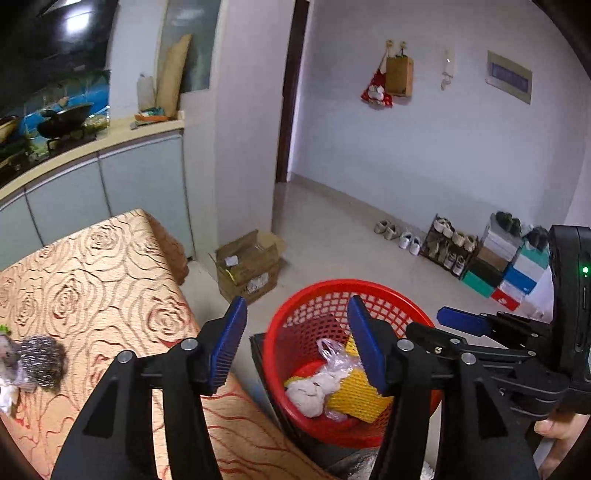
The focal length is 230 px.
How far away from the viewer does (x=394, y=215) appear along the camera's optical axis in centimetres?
179.5

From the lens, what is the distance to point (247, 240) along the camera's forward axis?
3.421ft

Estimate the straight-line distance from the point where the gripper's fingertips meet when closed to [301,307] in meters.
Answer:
0.136

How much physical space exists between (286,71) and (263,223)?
60.98 inches

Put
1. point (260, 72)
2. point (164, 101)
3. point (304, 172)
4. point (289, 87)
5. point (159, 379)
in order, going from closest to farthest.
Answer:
point (159, 379)
point (260, 72)
point (164, 101)
point (289, 87)
point (304, 172)

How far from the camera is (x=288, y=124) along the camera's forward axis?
1985mm

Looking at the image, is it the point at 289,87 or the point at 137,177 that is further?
the point at 289,87

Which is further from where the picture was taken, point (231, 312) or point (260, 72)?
point (260, 72)

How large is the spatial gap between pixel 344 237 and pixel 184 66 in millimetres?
1428

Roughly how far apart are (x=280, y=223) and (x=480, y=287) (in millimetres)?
1555

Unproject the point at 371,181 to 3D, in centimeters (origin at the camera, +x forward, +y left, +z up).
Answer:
(181.2, -64.1, 54.8)

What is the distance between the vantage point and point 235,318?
0.099m

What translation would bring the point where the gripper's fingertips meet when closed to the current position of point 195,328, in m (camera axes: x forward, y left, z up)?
(0.065, 0.097, -0.046)

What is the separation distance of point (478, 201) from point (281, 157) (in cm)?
182.2

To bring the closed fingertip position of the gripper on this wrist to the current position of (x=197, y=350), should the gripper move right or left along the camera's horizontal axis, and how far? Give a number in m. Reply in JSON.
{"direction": "left", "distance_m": 0.036}

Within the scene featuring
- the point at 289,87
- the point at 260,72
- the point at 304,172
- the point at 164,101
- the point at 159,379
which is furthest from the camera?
the point at 304,172

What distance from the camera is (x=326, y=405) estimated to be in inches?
9.68

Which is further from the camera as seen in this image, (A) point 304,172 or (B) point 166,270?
(A) point 304,172

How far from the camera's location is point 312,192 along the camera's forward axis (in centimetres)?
219.3

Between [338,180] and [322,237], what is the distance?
75.0 cm

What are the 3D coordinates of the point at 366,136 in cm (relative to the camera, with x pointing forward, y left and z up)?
(165.8, -58.0, 89.7)

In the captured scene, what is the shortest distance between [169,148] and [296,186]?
1.583 meters

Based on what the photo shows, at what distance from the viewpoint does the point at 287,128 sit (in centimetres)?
200.8

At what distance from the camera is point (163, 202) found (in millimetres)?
890

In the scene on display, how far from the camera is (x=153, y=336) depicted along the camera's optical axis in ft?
0.579

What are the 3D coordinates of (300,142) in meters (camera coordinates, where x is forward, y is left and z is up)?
(2.122, -0.048, 1.035)

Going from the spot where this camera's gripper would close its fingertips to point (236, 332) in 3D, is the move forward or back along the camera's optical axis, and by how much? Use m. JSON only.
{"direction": "back", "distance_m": 0.033}
